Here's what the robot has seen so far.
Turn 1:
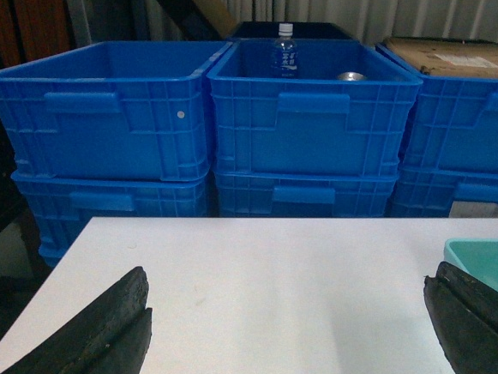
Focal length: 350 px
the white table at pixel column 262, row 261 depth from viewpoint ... 47.5 centimetres
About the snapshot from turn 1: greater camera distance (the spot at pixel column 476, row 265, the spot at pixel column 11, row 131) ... the spot at pixel column 11, row 131
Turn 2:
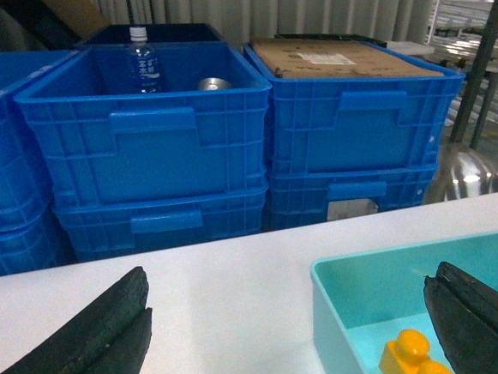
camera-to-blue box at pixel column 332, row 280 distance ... 33.2 centimetres
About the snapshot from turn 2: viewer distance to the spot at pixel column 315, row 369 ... 33.3 centimetres
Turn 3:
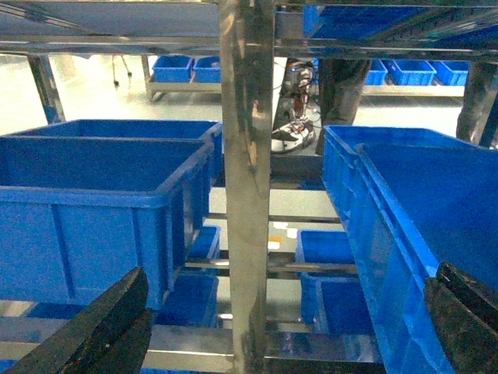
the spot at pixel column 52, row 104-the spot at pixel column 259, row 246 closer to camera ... the spot at pixel column 259, row 246
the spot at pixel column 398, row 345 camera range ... 33.2 centimetres
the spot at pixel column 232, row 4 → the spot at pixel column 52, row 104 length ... 101.1 centimetres
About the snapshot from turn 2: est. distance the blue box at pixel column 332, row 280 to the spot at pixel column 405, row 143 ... 35.5 centimetres
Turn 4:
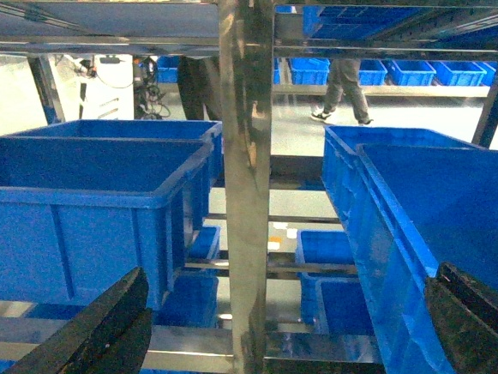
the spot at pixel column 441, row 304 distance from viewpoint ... 9.4 centimetres
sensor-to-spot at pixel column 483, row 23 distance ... 34.2 centimetres
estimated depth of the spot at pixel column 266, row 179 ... 28.2 centimetres
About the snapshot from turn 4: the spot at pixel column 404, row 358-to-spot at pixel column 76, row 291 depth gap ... 15.2 centimetres
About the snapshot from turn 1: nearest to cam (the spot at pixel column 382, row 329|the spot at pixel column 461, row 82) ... the spot at pixel column 382, row 329
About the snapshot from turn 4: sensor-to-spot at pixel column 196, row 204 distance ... 63.4 centimetres
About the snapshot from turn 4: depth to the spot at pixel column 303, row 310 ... 101.2 centimetres
